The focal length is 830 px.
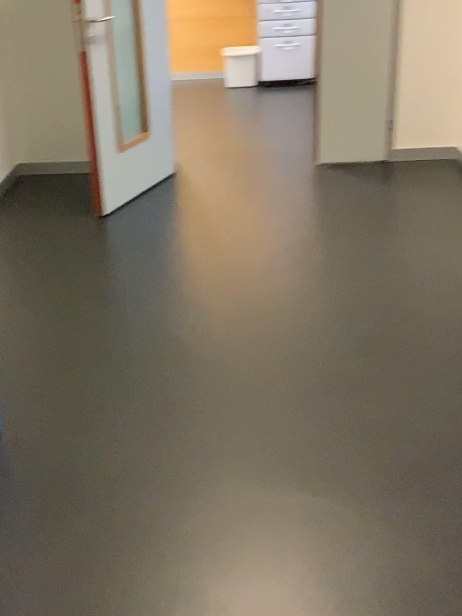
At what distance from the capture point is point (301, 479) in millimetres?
2323

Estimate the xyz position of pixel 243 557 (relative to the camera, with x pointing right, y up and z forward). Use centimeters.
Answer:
(3, -61, 205)

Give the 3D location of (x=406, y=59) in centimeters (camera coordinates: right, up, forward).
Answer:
(105, 148, 491)

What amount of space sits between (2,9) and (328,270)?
2.64 meters

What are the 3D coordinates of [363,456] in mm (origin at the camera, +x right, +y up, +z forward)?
(379, -424, 2408)

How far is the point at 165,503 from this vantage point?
2245 millimetres

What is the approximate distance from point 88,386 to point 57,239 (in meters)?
1.51

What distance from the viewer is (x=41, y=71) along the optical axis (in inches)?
192

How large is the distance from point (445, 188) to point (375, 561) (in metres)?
3.01

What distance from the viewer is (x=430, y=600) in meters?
1.90

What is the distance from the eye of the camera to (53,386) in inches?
111

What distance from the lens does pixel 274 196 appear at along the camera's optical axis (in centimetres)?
467

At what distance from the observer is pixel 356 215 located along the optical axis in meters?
4.29

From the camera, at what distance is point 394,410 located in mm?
2616

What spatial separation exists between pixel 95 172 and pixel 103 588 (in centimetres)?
273

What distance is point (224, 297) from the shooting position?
11.3 feet
